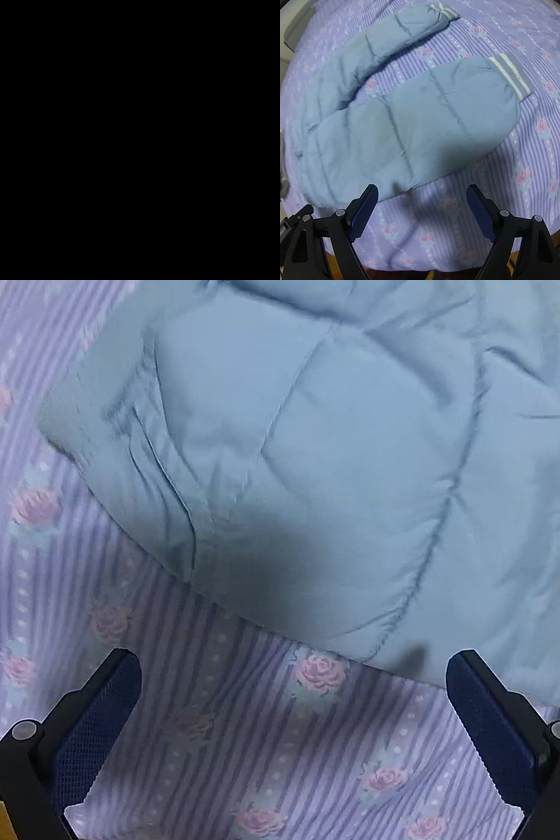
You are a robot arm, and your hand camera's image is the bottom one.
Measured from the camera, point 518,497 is 13.7 centimeters away.
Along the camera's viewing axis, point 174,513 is 12.9 centimeters out.
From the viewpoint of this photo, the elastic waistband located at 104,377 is 12.7 centimeters away.
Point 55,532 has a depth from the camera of 14.7 centimeters.
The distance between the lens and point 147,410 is 12.4 centimeters.
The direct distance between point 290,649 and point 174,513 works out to 7.7 centimeters.
